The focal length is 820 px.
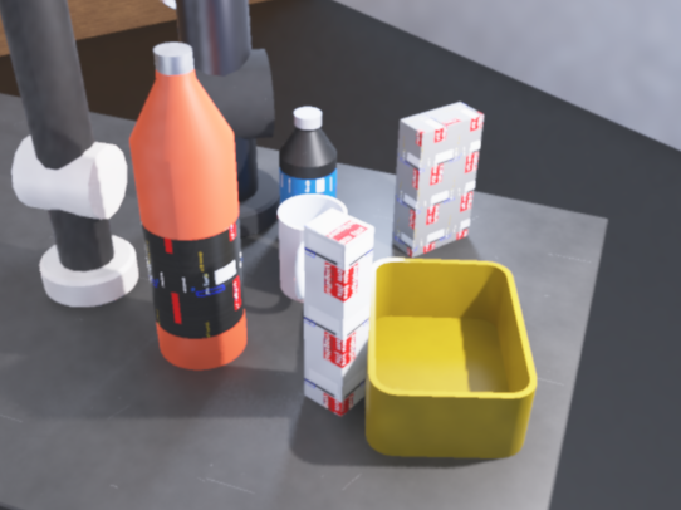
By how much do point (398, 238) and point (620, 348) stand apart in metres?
1.510

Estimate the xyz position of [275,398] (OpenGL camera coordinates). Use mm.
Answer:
(-62, -138, -787)

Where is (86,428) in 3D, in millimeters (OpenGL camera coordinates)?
(-231, -158, -752)

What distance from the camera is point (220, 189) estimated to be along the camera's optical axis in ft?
2.360

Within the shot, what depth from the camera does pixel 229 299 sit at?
31.05 inches

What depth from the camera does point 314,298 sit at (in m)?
0.713

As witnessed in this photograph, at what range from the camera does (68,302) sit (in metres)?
0.890

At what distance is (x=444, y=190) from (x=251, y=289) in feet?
0.826

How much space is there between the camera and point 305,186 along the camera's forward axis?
943mm

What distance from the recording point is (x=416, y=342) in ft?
2.801

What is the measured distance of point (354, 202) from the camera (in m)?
1.089

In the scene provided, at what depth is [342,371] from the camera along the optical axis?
734 mm

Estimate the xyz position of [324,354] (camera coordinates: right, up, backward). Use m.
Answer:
(-0.014, -0.090, -0.740)

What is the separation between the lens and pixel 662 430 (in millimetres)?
2029

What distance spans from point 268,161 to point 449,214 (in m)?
0.313
